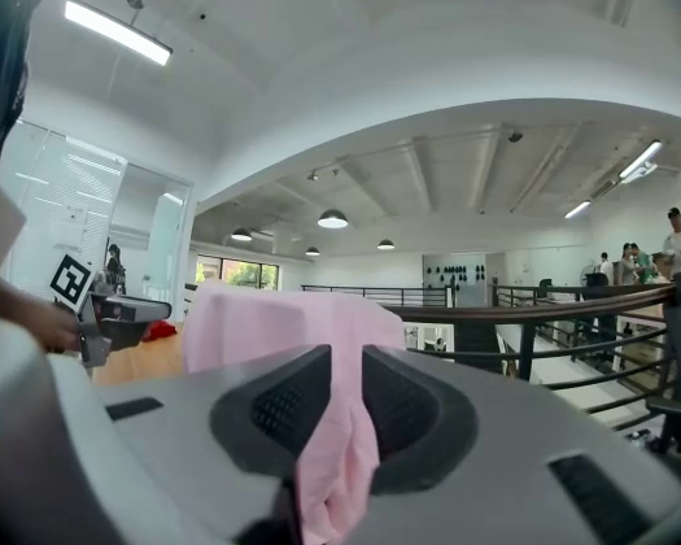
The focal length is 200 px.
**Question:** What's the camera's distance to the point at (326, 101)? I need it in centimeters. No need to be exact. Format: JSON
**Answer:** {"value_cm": 139}

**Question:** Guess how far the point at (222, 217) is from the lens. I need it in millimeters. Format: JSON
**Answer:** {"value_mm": 5306}

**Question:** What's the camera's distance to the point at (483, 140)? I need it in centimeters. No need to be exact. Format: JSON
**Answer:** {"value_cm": 266}

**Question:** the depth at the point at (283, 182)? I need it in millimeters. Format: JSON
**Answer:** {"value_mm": 4401}

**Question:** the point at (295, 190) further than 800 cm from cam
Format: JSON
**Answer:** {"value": false}

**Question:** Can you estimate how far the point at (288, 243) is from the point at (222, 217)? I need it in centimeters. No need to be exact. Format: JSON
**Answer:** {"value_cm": 224}

